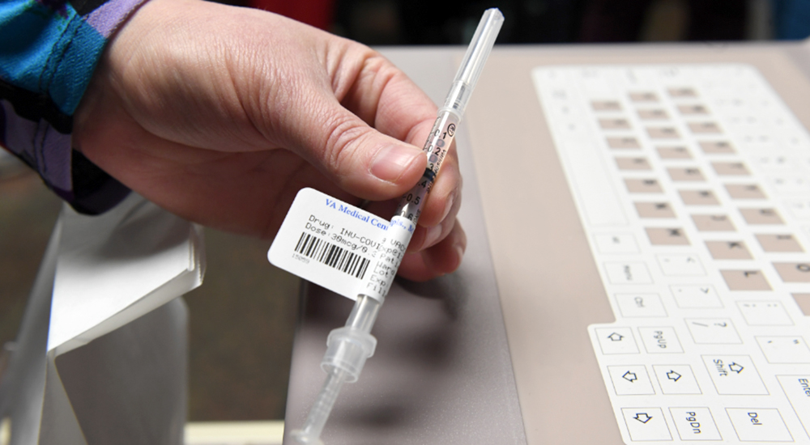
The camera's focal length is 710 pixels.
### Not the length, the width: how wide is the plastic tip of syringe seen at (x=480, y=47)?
0.008 meters.

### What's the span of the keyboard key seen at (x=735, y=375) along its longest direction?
0.024 meters.

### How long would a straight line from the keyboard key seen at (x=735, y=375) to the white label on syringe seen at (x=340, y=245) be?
0.132 meters.

